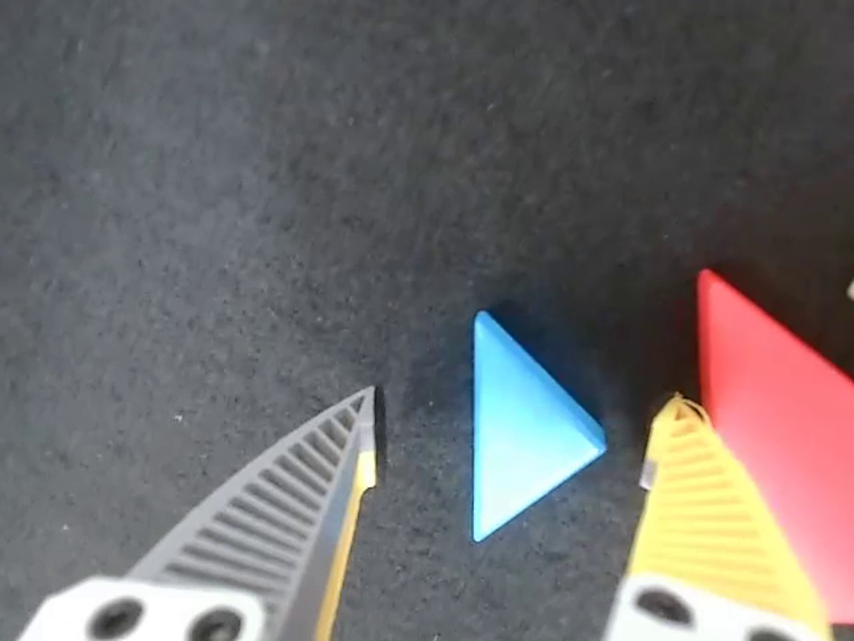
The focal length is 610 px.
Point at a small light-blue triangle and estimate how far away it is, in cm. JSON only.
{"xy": [526, 426], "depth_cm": 11.4}
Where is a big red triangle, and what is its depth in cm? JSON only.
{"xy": [786, 426], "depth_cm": 10.2}
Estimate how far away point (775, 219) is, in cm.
9.4
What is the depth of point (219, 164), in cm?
11.5
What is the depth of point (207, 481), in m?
0.141
